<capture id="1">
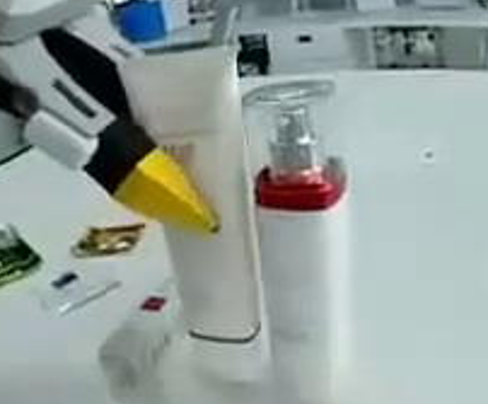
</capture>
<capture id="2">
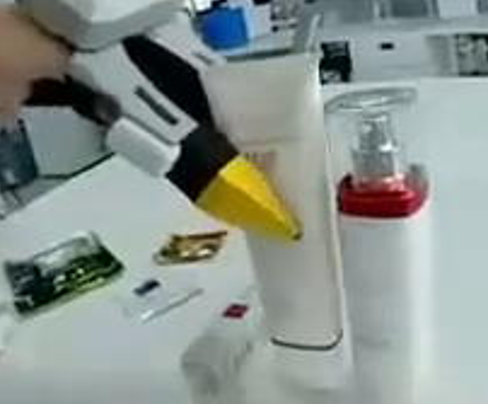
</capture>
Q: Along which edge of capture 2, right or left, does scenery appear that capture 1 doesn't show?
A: Left
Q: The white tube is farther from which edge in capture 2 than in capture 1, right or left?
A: Left
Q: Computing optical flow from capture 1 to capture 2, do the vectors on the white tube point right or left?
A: Right
